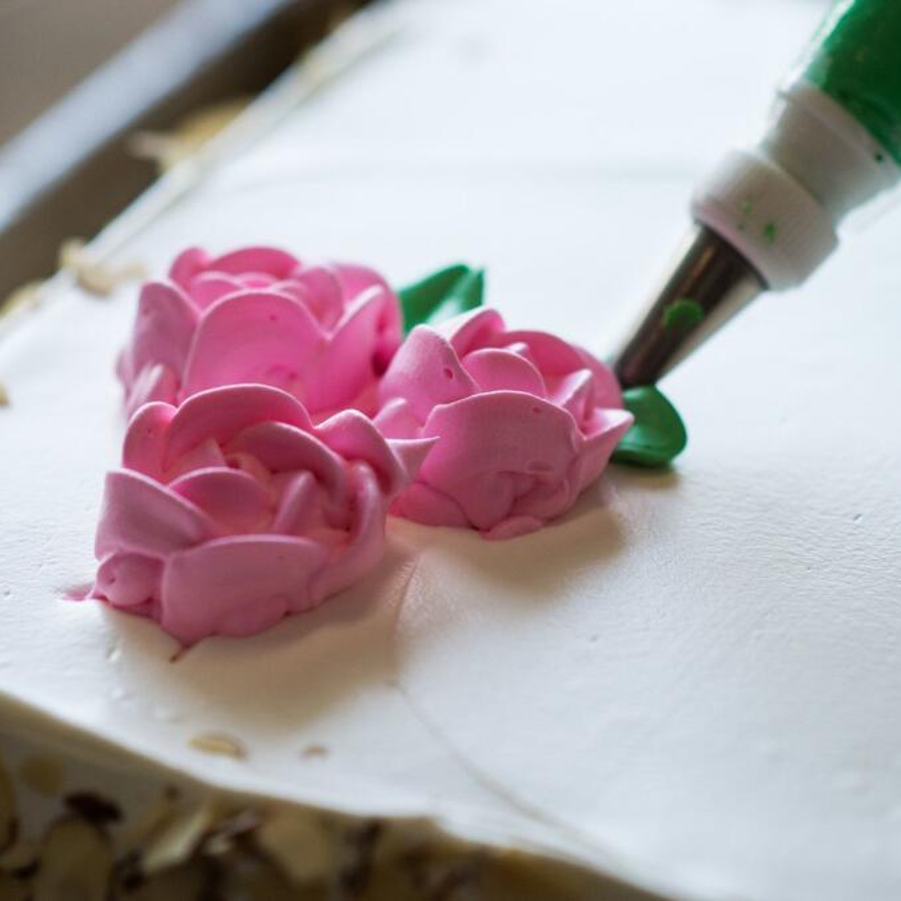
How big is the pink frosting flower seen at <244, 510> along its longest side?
Maybe 4.4 cm.
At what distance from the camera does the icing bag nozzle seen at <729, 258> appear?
Roughly 37.1 cm from the viewpoint.
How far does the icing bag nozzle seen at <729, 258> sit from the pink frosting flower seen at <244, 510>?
Around 9.0 cm, point to point.
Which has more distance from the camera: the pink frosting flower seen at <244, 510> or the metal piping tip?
The farther one is the metal piping tip.
